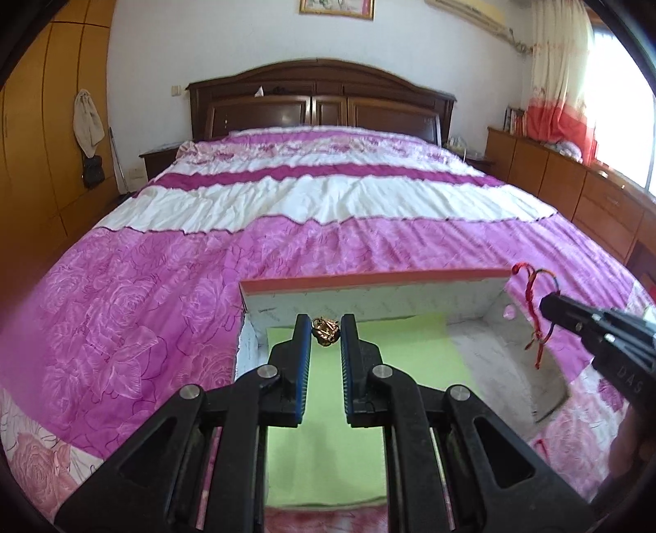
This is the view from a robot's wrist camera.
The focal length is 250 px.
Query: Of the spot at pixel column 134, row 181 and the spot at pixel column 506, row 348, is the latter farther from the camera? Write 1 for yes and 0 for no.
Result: 0
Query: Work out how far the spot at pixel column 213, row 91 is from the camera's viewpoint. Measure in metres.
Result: 1.378 metres
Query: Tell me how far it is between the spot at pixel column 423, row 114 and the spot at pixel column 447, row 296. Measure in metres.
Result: 1.887 metres
